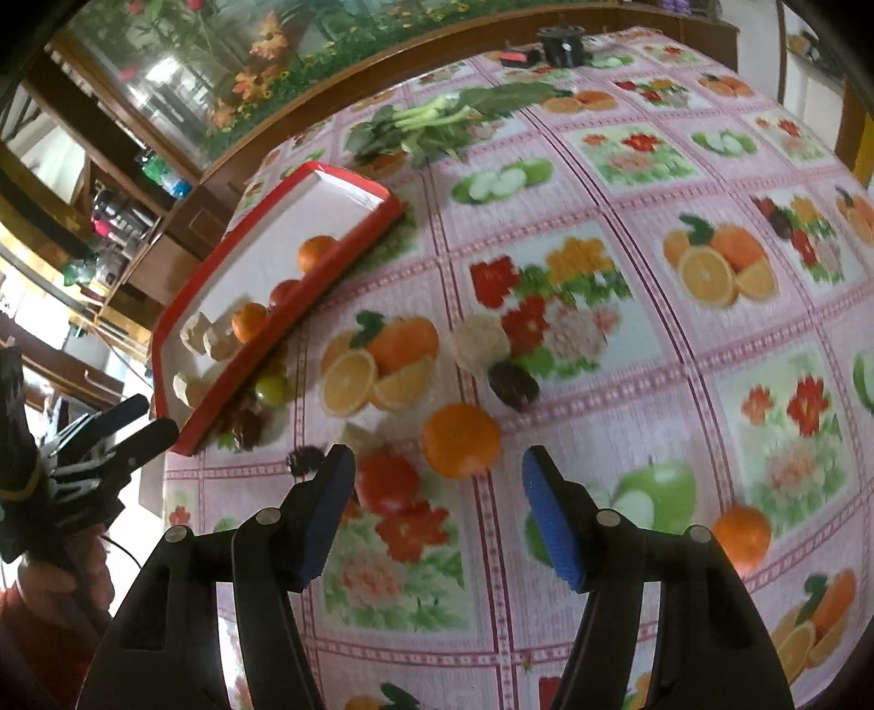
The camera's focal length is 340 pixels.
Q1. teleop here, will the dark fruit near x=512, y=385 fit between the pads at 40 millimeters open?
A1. yes

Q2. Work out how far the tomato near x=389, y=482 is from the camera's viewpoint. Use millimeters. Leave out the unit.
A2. 151

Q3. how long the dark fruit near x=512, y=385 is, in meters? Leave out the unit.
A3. 0.028

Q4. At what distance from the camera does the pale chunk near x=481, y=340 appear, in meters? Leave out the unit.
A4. 0.164

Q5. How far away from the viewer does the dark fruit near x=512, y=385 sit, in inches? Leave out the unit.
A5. 6.2

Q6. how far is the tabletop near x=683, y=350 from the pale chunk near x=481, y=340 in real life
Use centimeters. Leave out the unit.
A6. 11.0

